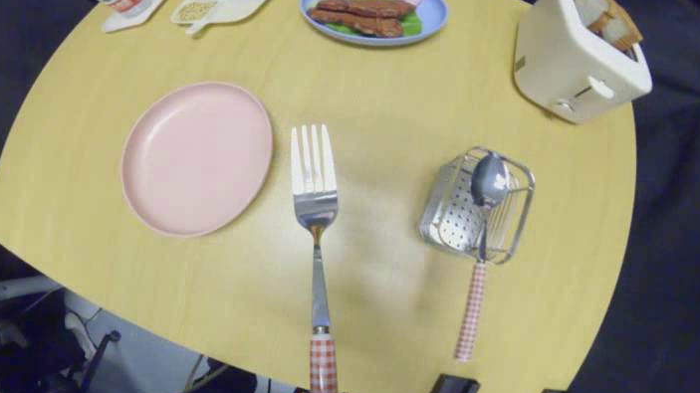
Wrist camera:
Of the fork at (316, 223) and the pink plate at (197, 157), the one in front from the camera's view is the fork.
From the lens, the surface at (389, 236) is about 354 millimeters away.
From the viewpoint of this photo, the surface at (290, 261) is 349 millimeters away.
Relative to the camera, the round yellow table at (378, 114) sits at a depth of 381 millimeters.
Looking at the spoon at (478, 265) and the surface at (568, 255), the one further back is the surface at (568, 255).
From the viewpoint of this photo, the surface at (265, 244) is 352 millimeters away.
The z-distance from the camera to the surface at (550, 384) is 313 millimeters.
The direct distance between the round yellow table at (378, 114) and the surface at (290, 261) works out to 225 millimeters.
